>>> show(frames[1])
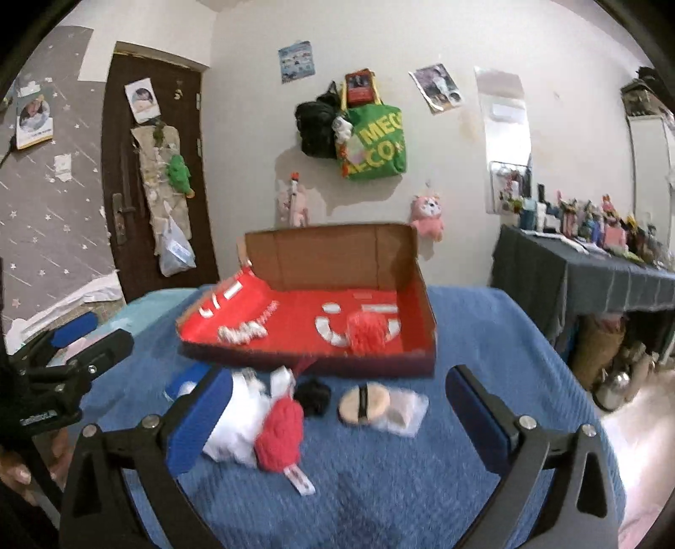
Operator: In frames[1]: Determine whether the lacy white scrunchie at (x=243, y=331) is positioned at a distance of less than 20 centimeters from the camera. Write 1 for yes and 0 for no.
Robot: 0
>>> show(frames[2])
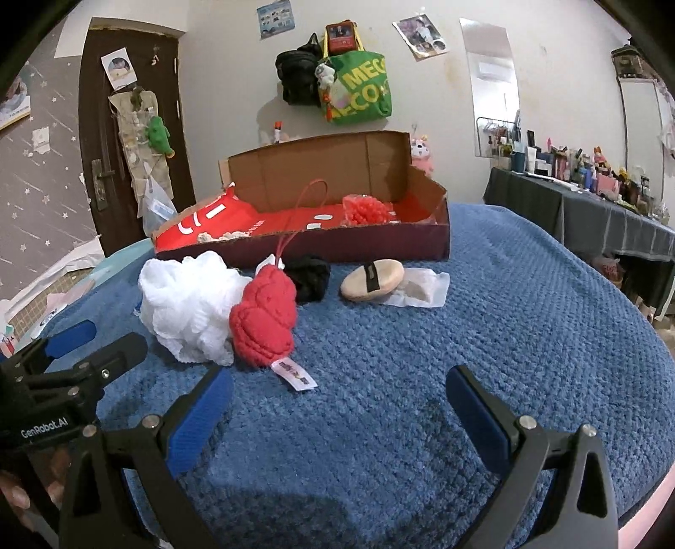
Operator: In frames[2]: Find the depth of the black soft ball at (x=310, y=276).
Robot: Somewhere near 20.3 centimeters.
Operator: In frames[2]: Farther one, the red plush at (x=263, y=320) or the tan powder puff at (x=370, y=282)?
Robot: the tan powder puff
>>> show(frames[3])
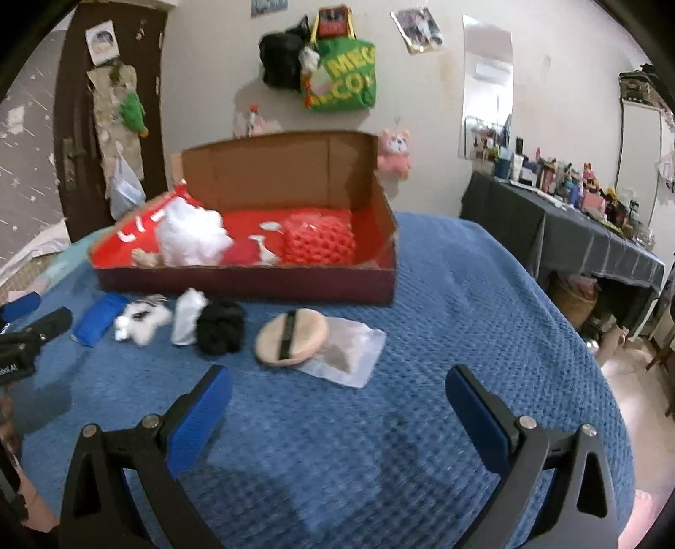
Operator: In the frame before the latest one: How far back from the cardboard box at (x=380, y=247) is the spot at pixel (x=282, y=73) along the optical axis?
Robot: The spot at pixel (x=282, y=73) is farther by 61.3 centimeters.
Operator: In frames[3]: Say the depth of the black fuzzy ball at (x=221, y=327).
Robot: The depth is 16.6 centimeters.
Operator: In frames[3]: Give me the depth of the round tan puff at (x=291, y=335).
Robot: I'd say 17.1 centimeters.
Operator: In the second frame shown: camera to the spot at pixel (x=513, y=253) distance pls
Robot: 25.0 centimeters.
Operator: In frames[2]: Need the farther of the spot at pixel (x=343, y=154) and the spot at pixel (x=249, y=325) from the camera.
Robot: I think the spot at pixel (x=343, y=154).
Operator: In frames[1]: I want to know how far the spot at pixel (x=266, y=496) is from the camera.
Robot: Roughly 16.2 centimeters from the viewpoint.
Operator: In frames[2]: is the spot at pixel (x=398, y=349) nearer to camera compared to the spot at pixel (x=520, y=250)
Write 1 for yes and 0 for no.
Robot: 1
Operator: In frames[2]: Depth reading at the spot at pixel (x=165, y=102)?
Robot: Roughly 99.1 centimeters.
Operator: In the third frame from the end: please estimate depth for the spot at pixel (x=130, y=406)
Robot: About 23.9 centimeters.
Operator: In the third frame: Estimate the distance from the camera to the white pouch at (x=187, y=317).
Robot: The camera is 18.5 centimeters from the white pouch at (x=187, y=317).
